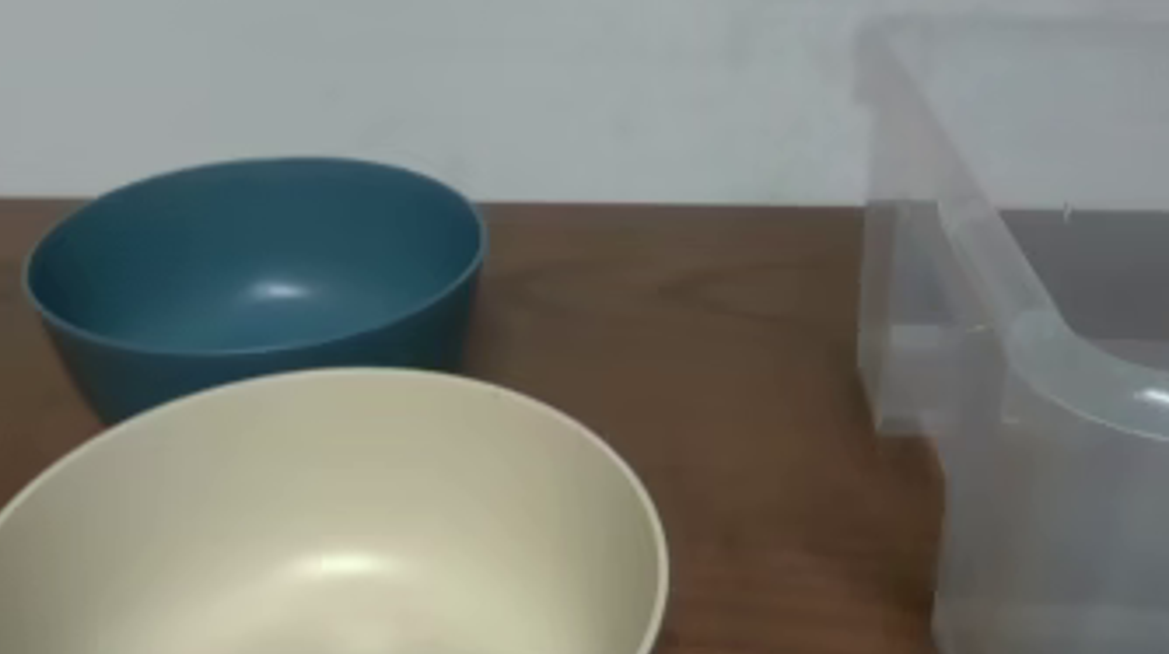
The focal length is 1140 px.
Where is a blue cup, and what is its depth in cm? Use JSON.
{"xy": [271, 264], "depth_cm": 49.3}
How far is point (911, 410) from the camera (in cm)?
42.3
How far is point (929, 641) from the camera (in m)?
0.34
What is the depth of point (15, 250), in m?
0.57
